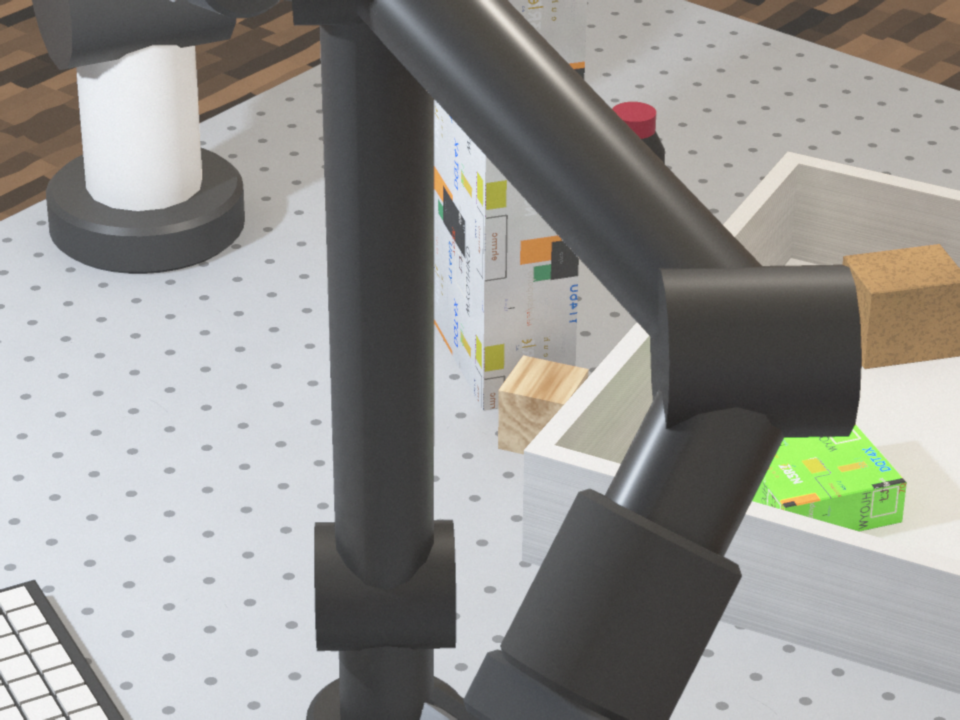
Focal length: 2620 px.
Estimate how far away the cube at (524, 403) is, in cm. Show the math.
Actual span ~ 5.7 cm
Opposite edges: (498, 435), (558, 363)
Apparent span = sqrt((558 - 498)**2 + (435 - 363)**2) = 94 px
Depth = focal length * actual span / apparent span = 2620 * 5.7 / 94 = 158.9 cm
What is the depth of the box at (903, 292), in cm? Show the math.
Actual span ~ 7.2 cm
Opposite edges: (898, 249), (913, 362)
Apparent span = sqrt((913 - 898)**2 + (362 - 249)**2) = 114 px
Depth = focal length * actual span / apparent span = 2620 * 7.2 / 114 = 165.5 cm
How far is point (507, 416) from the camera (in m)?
1.557
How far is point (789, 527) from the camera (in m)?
1.378
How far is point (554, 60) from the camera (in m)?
0.992
